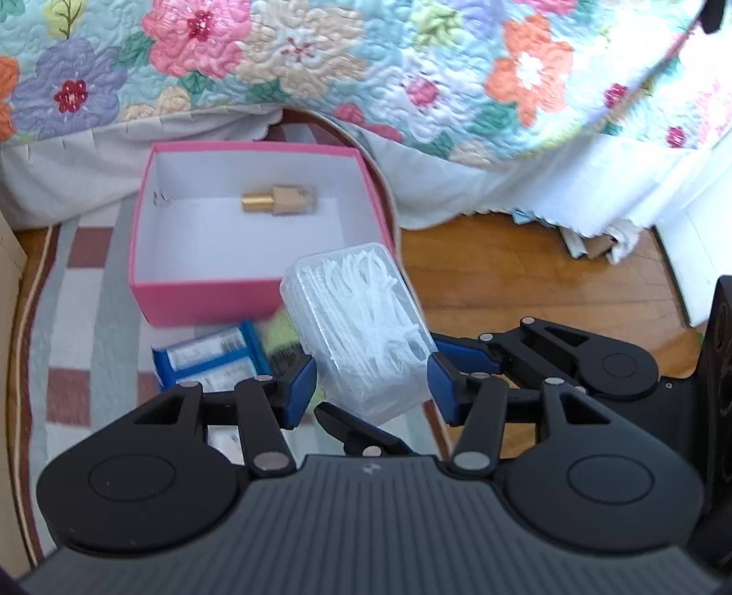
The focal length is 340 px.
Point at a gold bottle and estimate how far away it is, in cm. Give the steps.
Location: (279, 199)
Edge pixels: (240, 200), (313, 200)
Apparent size = 313 − 240 = 73 px
True size ≈ 10.3 cm
Depth = focal length × true size / apparent size = 340 × 10.3 / 73 = 48.0 cm
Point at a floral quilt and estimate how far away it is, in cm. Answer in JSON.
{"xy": [320, 69], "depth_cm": 34.3}
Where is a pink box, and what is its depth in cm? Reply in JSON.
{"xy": [192, 293], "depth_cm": 29.4}
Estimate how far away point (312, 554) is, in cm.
3.8
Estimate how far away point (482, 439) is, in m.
0.066
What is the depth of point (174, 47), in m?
0.299
